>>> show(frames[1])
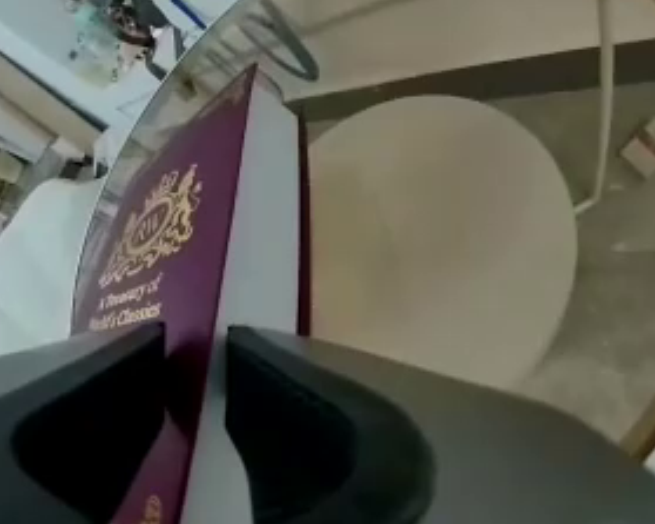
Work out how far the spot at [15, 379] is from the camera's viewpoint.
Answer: The spot at [15, 379] is at a depth of 0.061m.
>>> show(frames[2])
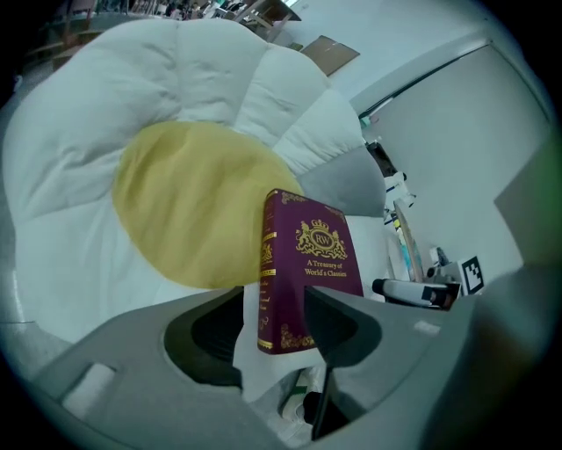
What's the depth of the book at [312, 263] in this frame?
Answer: The camera depth at the book at [312, 263] is 0.168m.
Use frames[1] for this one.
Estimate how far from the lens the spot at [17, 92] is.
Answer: In camera coordinates, the spot at [17, 92] has a depth of 1.214m.
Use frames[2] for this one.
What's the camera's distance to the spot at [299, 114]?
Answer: By my estimate, the spot at [299, 114] is 0.334m from the camera.
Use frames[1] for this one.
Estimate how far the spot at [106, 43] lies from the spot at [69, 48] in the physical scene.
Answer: The Euclidean distance from the spot at [69, 48] to the spot at [106, 43] measures 0.181m.
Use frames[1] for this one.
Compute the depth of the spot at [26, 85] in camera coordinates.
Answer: Looking through the camera, the spot at [26, 85] is about 1.095m away.
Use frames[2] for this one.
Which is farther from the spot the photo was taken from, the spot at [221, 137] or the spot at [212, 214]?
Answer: Of the pair the spot at [221, 137] and the spot at [212, 214], the one farther out is the spot at [221, 137].
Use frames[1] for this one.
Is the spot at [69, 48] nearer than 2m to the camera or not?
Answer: yes
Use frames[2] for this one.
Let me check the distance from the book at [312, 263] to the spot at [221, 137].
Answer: Taking depth into account, the book at [312, 263] and the spot at [221, 137] are 0.271m apart.
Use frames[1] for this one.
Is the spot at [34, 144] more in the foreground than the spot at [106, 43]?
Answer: no
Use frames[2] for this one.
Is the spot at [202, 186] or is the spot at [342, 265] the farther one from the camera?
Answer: Seen from the camera, of the spot at [202, 186] and the spot at [342, 265] the further one is the spot at [342, 265].
